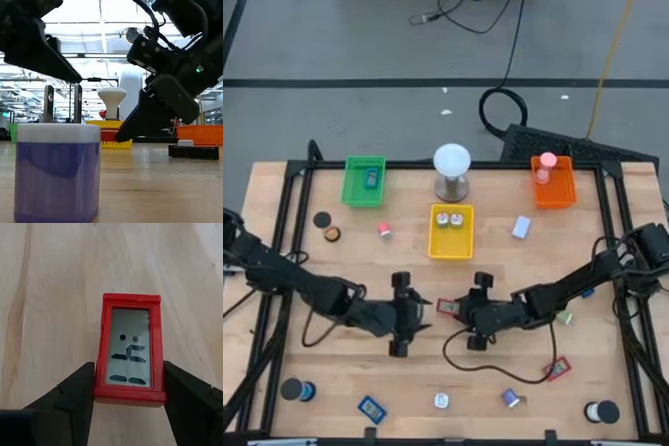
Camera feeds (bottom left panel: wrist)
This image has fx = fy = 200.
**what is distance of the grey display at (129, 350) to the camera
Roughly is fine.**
approximately 0.10m

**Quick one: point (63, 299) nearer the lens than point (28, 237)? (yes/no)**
yes

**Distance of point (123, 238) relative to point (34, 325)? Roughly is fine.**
approximately 0.13m

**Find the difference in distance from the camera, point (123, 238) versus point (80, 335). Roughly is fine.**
approximately 0.07m

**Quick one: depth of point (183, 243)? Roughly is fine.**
approximately 0.23m

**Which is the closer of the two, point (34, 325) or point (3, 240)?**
point (34, 325)

